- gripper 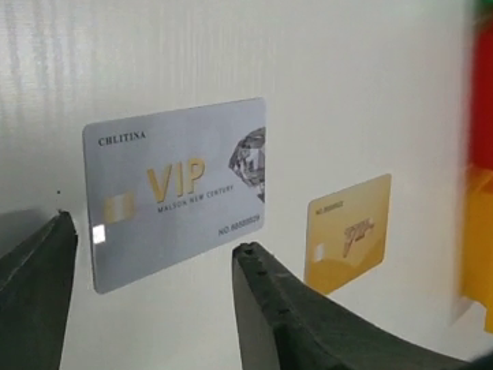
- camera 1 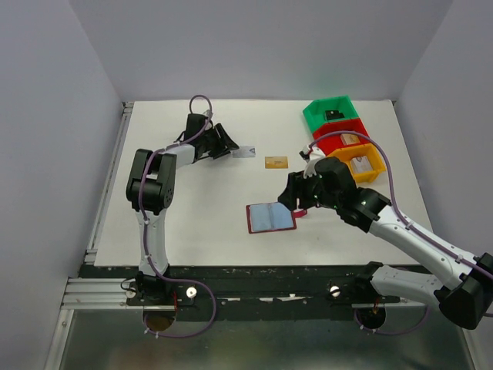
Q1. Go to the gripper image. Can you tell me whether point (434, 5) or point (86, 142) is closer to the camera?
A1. Point (86, 142).

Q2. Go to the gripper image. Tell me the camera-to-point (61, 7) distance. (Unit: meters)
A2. Approximately 0.135 m.

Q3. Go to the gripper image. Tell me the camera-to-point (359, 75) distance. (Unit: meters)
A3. Approximately 0.266 m.

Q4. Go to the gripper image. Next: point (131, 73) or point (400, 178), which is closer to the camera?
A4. Point (131, 73).

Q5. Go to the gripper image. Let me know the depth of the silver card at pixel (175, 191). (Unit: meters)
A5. Approximately 0.181 m.

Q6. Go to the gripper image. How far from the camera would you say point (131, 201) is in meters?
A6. Approximately 0.166 m.

